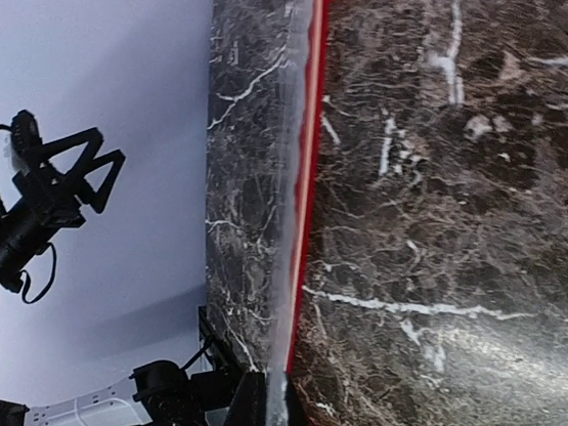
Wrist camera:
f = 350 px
Q: What's the camera depth reading for point (x=396, y=170) (inches)?
A: 8.6 inches
Q: How far is point (x=411, y=40) from where the picture was taken (inches)?
A: 7.6 inches
Q: If I drew a straight line from point (x=242, y=247) to point (x=411, y=40), how long would it be (inches)?
A: 13.2 inches
Q: Could you estimate how far point (x=126, y=394) is from the camera (inches)?
A: 15.9 inches
Q: What's the depth to point (x=428, y=261) (inches)?
A: 7.7 inches
